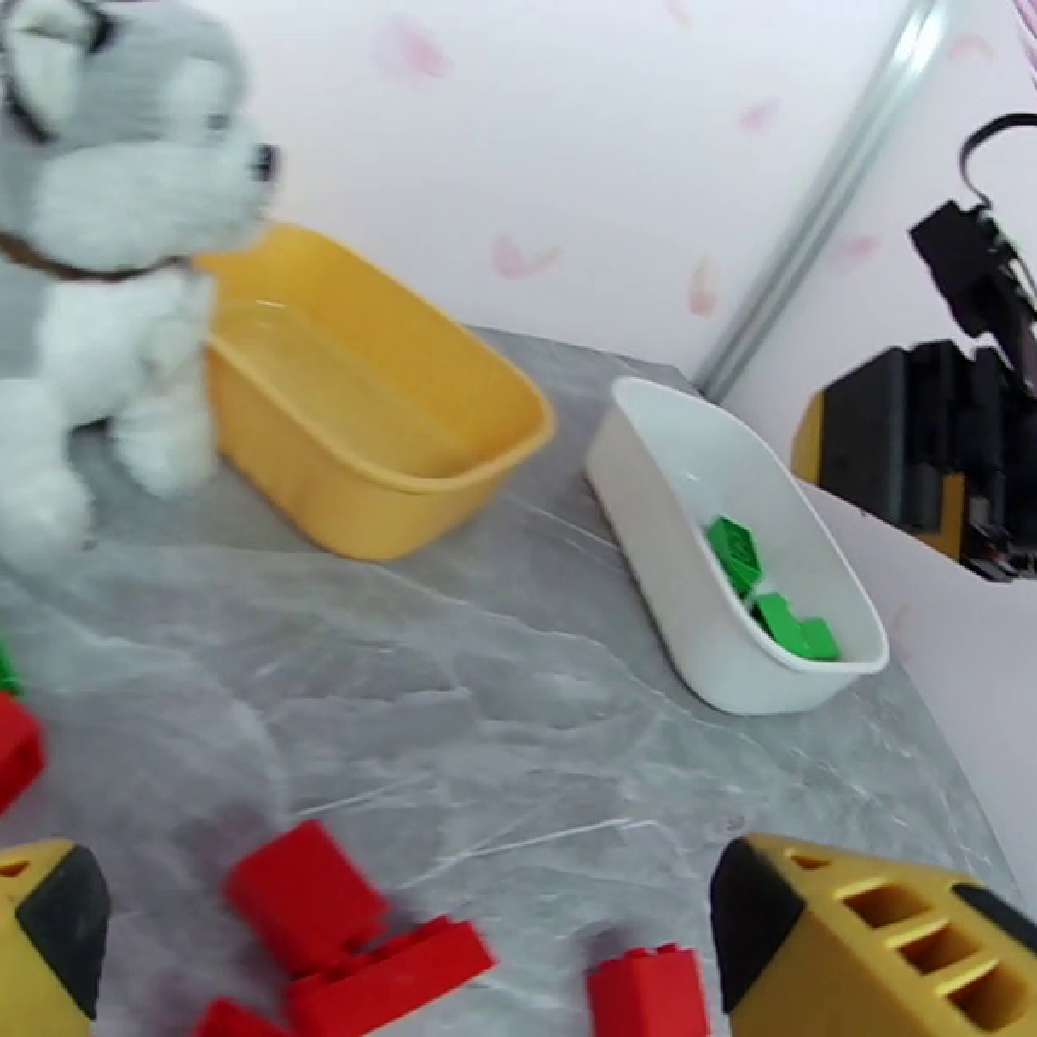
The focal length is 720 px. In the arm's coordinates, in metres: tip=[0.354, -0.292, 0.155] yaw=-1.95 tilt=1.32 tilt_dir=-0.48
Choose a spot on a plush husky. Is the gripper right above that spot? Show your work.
Plush husky: at (94, 256)
Going straight down, the gripper lands at: (242, 1008)
Gap right in the image: about -0.109 m
Gap up in the image: about 0.181 m
Image right, in the arm's axes = (cos(yaw), sin(yaw)) = (cos(-1.95), sin(-1.95)) = (-0.370, -0.929)
Image up, in the arm's axes = (-sin(yaw), cos(yaw)) = (0.929, -0.370)
Move = gap right * image right + gap up * image up = -0.109 * (-0.370, -0.929) + 0.181 * (0.929, -0.370) = (0.208, 0.034) m
Goal = tip + move = (0.354, -0.292) + (0.208, 0.034) = (0.562, -0.258) m
Length of the move = sqrt(0.208^2 + 0.034^2) = 0.211 m
Lined up (within 0.02 m)? 0.211 >= 0.02, so no
